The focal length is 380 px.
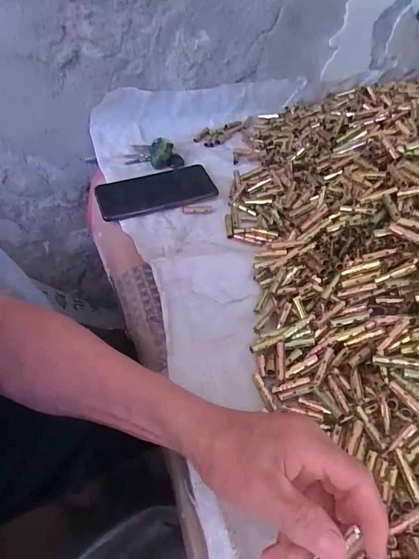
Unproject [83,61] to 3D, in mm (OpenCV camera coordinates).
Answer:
(-174, -302, 529)

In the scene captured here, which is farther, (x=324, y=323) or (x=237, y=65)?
(x=237, y=65)

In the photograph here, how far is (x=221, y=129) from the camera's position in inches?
25.97

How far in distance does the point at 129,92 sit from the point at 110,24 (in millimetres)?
94

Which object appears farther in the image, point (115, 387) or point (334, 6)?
point (334, 6)

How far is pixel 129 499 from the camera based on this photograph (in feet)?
2.176

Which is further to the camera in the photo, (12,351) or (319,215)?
(319,215)

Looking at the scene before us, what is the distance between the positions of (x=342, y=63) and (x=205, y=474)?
28.14 inches

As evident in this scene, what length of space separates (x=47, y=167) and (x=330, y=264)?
486 millimetres

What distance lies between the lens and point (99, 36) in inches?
20.17

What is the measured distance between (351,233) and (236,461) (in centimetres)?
27.7

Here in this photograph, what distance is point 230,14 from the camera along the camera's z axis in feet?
1.835

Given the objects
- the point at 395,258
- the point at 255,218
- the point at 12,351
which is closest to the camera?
the point at 12,351

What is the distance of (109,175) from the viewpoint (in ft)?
1.884

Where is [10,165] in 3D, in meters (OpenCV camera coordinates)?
(-0.317, -0.182, 0.608)

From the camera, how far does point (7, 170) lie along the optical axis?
61.0cm

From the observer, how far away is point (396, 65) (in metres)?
0.735

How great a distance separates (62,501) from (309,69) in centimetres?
86.7

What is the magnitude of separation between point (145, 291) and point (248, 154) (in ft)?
1.012

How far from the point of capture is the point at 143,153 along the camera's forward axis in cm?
60.9

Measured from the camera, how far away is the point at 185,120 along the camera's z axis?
25.27 inches

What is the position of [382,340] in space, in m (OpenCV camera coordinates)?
(0.165, 0.058, 0.364)

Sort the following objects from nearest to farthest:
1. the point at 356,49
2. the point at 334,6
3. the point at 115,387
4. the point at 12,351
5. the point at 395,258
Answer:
the point at 115,387
the point at 12,351
the point at 395,258
the point at 334,6
the point at 356,49
